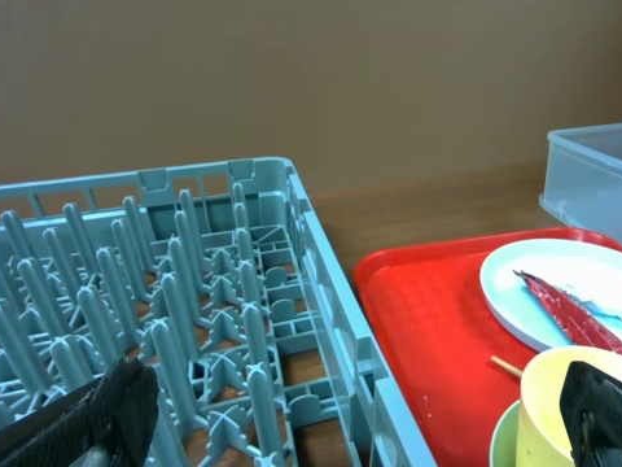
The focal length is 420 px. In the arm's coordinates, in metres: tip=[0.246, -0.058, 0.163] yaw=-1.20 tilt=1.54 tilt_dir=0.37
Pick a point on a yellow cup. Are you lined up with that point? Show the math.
Yellow cup: at (553, 446)
Spot straight below the gripper: below the image
Error right in the image ≈ 0.081 m
Error up in the image ≈ 0.045 m
Image right, in the arm's axes = (cos(yaw), sin(yaw)) = (cos(-1.20), sin(-1.20)) = (0.362, -0.932)
Image up, in the arm's axes = (-sin(yaw), cos(yaw)) = (0.932, 0.362)
Move = error right × image right + error up × image up = 0.081 × (0.362, -0.932) + 0.045 × (0.932, 0.362) = (0.071, -0.059) m
New position = tip + move = (0.246, -0.058) + (0.071, -0.059) = (0.317, -0.117) m
Distance to move = √(0.071² + (-0.059)²) = 0.092 m
Lined up (within 0.02 m)? 0.092 ≥ 0.02, so no
